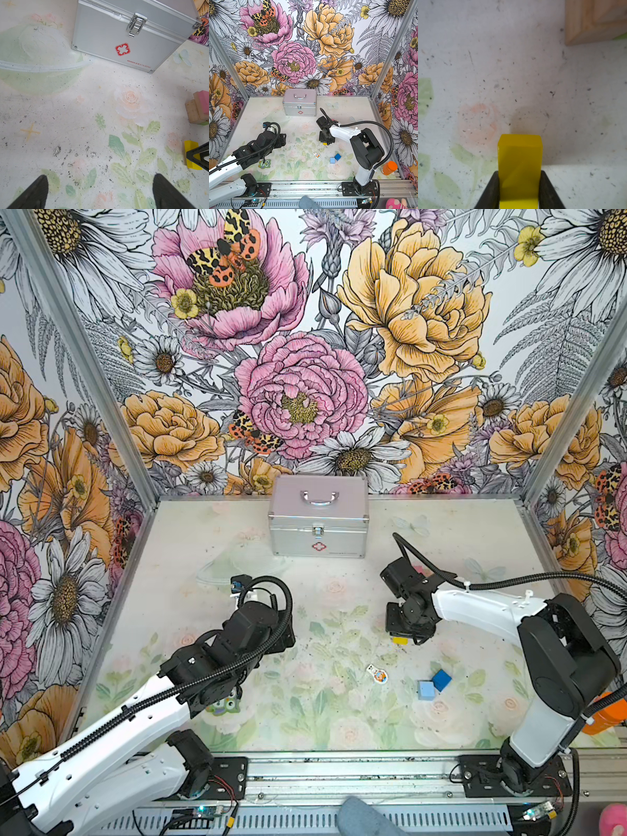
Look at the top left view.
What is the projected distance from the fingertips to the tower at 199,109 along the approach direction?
about 25.5 centimetres
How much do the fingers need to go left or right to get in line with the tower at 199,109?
right 27.3 centimetres
